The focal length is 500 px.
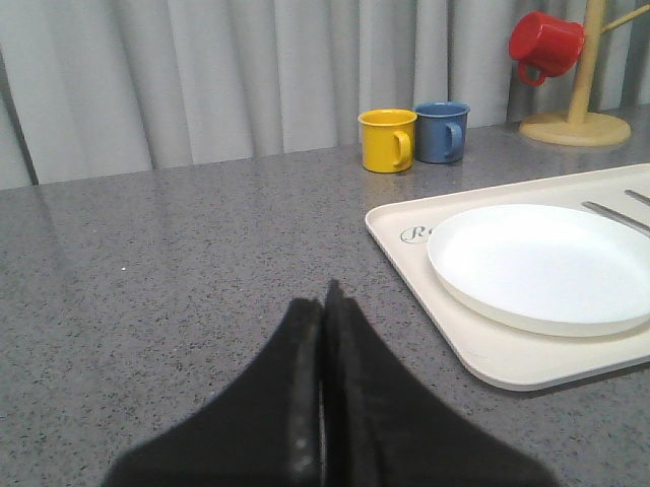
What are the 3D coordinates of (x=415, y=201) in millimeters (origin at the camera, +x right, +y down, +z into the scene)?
(98, -21, 544)

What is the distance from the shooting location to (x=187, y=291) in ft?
1.425

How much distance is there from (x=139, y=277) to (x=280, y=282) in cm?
13.4

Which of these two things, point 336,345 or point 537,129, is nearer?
point 336,345

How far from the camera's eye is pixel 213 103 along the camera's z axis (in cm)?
70.8

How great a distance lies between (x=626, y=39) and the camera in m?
0.807

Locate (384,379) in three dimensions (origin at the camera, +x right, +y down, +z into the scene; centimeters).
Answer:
(0.9, 2.5, 7.9)

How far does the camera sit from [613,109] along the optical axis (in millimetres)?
861

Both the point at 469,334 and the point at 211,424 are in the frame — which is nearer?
the point at 211,424

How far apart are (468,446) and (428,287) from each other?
361mm

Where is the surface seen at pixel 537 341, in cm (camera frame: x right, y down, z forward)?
(14.7, 8.4, 34.8)

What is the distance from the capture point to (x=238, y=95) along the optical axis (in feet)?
2.341

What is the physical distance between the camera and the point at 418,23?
2.404 ft

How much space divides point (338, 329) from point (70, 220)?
0.576 metres

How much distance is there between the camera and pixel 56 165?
699 millimetres

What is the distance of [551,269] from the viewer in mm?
425

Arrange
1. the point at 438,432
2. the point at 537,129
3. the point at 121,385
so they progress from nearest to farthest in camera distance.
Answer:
the point at 438,432, the point at 121,385, the point at 537,129

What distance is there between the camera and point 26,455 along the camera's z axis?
0.291 meters

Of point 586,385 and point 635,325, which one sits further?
point 635,325

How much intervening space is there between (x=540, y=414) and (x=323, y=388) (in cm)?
24.5

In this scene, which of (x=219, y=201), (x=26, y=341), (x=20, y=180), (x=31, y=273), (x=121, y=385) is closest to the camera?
(x=121, y=385)

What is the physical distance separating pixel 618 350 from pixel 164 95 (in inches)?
24.31

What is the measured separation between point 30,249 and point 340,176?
370mm
